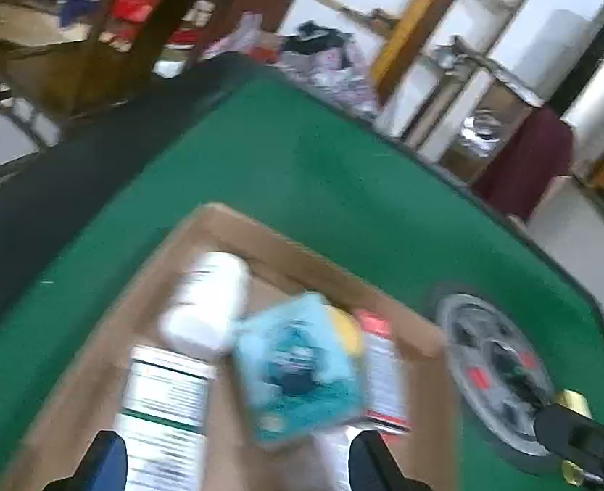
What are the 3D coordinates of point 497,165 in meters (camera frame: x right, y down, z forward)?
(0.620, -0.271, 1.305)

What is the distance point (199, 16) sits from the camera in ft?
6.627

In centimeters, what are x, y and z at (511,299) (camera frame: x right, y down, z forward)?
(28.1, 6.0, 54.5)

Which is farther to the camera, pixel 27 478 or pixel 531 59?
pixel 531 59

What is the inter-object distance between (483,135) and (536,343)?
3.157 ft

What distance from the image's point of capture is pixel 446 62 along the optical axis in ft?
6.549

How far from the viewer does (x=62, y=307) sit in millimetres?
217

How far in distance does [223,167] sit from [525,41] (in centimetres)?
206.8

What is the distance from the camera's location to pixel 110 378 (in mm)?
193

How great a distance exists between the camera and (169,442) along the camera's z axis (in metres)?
0.159

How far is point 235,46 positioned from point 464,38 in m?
1.090

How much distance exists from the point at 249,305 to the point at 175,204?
106mm

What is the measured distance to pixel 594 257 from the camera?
1.620 metres

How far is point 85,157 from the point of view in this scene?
1.041 ft

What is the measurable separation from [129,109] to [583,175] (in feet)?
7.080

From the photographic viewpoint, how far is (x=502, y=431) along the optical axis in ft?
1.116

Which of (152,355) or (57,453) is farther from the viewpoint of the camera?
(152,355)

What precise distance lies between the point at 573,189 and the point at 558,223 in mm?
202

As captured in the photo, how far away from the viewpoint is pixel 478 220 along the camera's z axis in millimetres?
690

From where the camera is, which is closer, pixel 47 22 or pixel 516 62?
pixel 47 22

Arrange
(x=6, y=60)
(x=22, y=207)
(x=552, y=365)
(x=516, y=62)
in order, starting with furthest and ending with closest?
(x=516, y=62)
(x=6, y=60)
(x=552, y=365)
(x=22, y=207)

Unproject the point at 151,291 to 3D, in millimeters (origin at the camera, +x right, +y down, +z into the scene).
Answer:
(-81, 24, 230)

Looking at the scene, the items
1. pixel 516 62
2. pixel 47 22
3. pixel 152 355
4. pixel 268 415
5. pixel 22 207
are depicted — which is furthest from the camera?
pixel 516 62
